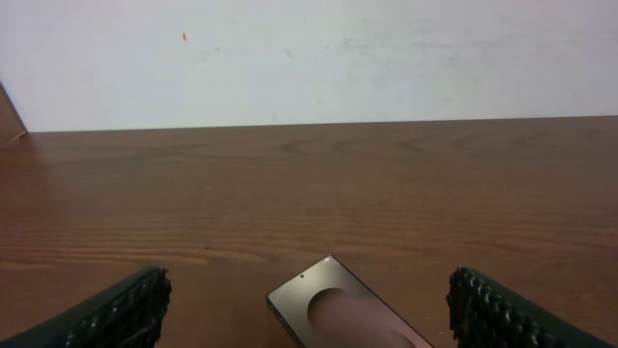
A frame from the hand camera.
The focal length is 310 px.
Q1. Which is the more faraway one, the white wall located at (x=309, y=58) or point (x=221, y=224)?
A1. The white wall located at (x=309, y=58) is further away.

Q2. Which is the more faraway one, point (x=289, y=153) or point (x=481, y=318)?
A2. Point (x=289, y=153) is further away.

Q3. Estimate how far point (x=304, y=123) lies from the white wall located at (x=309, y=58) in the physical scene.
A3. approx 12.3 centimeters

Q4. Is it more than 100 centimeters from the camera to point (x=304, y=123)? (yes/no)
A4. No

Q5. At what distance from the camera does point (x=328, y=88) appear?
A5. 58.2 centimeters from the camera.

